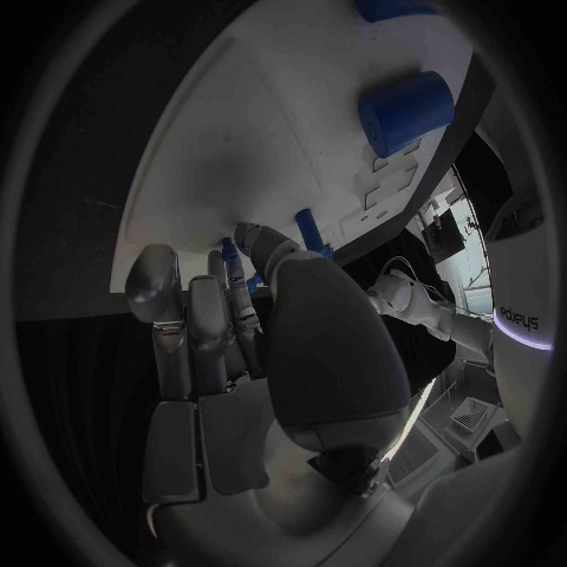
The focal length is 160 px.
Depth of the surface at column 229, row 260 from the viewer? 13.6 centimetres.
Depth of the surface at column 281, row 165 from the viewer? 8.6 centimetres.
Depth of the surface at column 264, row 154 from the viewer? 7.4 centimetres.
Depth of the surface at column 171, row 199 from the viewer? 7.1 centimetres.
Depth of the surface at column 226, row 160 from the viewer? 6.8 centimetres.
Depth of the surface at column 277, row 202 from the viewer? 11.7 centimetres.
